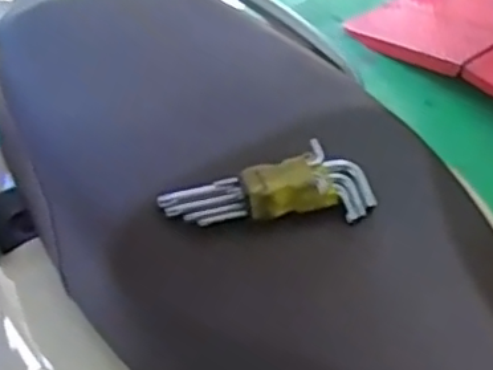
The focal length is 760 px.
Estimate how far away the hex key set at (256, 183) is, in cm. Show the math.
Edge pixels: (156, 199), (374, 194)
Real size ~ 18.4 cm
Apparent size = sqrt((374 - 156)**2 + (199 - 194)**2) = 218 px
Depth = focal length * real size / apparent size = 760 * 18.4 / 218 = 64.1 cm
